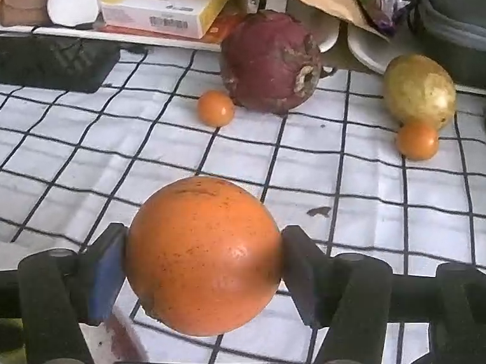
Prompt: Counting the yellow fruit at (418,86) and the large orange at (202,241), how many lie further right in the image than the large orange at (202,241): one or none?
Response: One

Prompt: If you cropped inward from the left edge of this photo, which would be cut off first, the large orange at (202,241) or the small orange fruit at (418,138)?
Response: The large orange

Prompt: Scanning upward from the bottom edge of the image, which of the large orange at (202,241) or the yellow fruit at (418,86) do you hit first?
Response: The large orange

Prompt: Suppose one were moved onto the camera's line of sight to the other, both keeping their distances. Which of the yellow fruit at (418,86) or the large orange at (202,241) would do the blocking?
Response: The large orange

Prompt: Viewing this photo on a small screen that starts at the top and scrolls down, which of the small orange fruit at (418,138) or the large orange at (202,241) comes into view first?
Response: The small orange fruit

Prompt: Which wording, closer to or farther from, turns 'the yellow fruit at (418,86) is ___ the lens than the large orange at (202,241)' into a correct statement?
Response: Farther from

